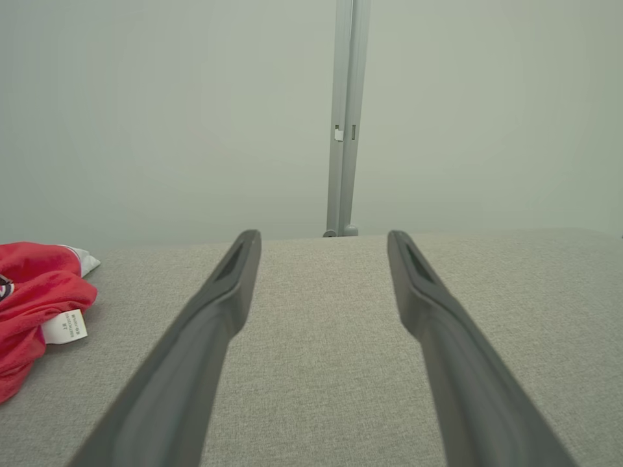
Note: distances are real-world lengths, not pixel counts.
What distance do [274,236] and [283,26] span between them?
1.521 feet

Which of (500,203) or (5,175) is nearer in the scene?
(5,175)

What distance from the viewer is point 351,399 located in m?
0.245

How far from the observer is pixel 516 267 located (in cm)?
42.7

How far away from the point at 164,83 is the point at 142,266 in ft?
1.352

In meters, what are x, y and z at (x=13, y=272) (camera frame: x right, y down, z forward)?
(-0.259, 0.034, 0.270)

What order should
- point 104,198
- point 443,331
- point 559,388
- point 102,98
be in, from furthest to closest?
point 104,198
point 102,98
point 559,388
point 443,331

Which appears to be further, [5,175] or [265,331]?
[5,175]

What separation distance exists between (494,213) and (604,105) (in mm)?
392

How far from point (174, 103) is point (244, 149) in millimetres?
168

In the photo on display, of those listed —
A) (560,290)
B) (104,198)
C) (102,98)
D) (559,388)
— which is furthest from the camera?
(104,198)

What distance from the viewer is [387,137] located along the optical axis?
755mm

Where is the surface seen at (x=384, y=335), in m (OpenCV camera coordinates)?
(0.069, 0.096, 0.301)

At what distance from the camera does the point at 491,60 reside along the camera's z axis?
2.322 feet

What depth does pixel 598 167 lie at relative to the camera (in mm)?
863

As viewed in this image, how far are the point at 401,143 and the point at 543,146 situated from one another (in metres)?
0.399

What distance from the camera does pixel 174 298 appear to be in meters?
0.345

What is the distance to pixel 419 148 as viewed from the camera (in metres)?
0.776

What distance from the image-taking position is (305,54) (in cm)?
64.3

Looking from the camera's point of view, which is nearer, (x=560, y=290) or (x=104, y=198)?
(x=560, y=290)

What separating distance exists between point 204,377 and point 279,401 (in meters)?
0.201

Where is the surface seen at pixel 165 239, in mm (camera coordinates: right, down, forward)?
(-349, 14, 763)

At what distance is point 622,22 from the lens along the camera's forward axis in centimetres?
70.2
